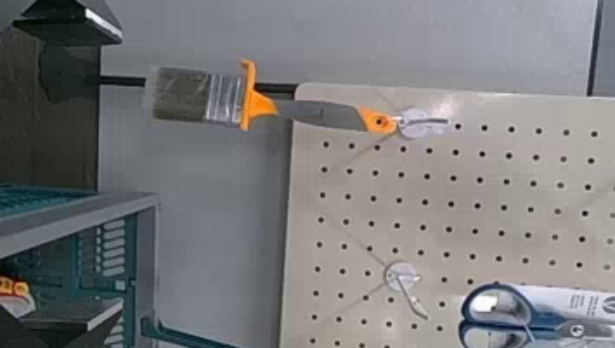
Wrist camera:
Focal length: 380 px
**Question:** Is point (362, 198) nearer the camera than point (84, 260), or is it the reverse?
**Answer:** Point (84, 260).

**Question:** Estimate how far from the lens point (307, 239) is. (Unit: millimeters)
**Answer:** Roughly 437 mm.

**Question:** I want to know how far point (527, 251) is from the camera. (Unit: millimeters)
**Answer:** Roughly 421 mm.

